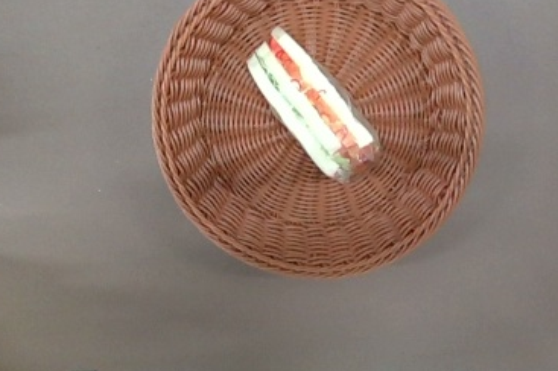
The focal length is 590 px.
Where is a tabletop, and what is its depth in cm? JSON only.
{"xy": [61, 2], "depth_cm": 55.0}
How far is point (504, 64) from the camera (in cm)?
56.6
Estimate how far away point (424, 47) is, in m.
0.537
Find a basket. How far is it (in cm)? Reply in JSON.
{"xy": [236, 155], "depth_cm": 57.6}
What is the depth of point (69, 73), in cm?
56.7
